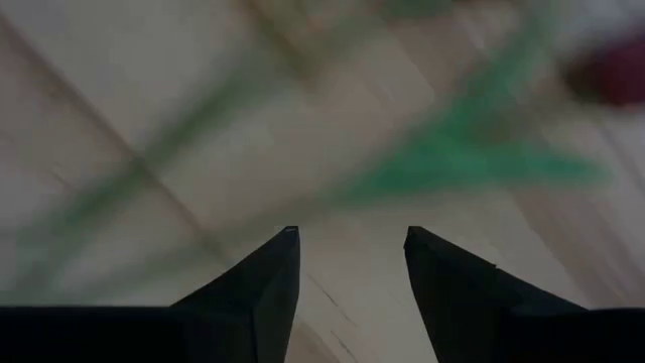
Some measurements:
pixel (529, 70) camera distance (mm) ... 136
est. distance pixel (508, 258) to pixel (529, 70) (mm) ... 82
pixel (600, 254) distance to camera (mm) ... 147
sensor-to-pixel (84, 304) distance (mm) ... 146
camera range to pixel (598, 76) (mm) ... 137
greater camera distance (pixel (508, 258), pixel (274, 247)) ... pixel (508, 258)
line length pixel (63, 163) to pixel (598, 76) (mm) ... 228
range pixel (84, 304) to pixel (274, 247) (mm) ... 120
